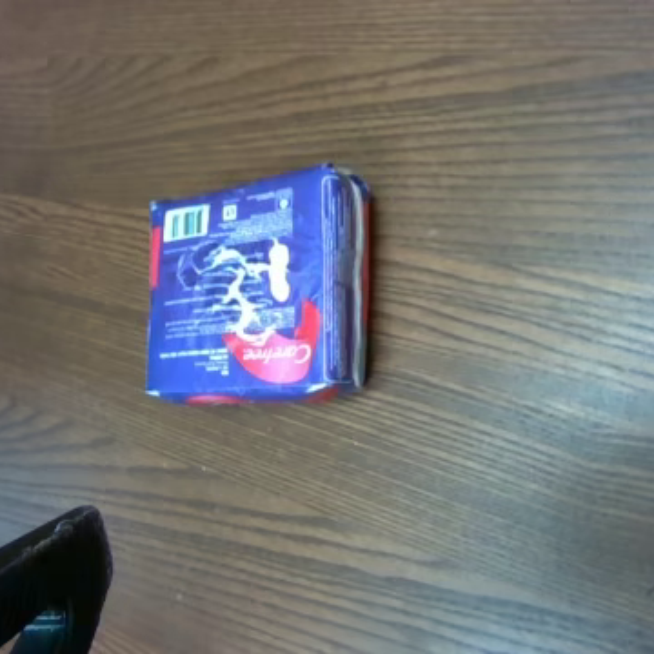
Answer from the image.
Measure how far the blue packet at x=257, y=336 is from the gripper's fingertips. No need to be exact. Use a full sentence.
The straight-line distance between the gripper tips and the blue packet is 9 inches.
How far are the pincers' tips from the small barcode? No need to be exact. Use a full sentence.
The straight-line distance between the gripper tips and the small barcode is 11 inches.
